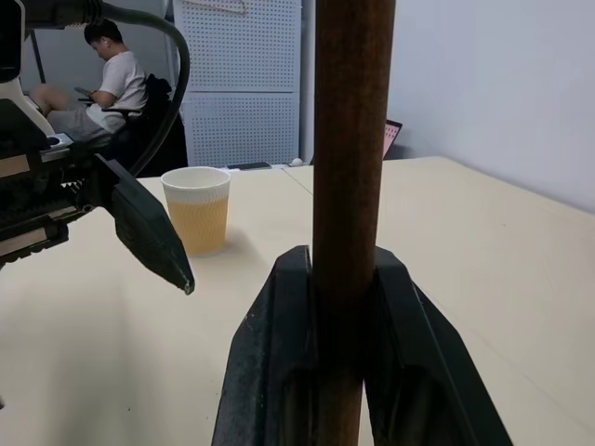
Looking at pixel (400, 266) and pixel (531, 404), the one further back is pixel (531, 404).
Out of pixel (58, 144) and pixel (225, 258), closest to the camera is pixel (58, 144).
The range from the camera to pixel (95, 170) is 157 millimetres.
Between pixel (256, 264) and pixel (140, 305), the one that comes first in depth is pixel (140, 305).
